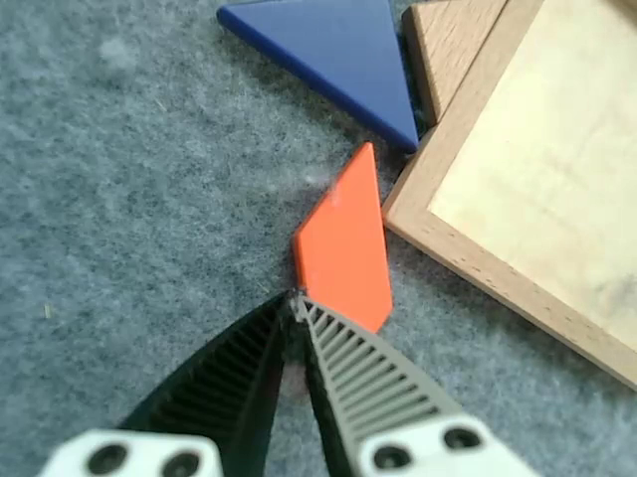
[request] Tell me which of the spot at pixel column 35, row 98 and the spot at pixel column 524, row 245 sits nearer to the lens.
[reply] spot at pixel column 35, row 98
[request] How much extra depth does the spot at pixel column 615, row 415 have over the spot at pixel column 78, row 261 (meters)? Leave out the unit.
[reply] 0.040
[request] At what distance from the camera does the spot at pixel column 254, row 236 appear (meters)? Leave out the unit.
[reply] 0.124
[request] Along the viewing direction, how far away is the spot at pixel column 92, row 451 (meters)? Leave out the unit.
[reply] 0.070
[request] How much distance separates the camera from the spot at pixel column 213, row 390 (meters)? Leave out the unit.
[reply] 0.089
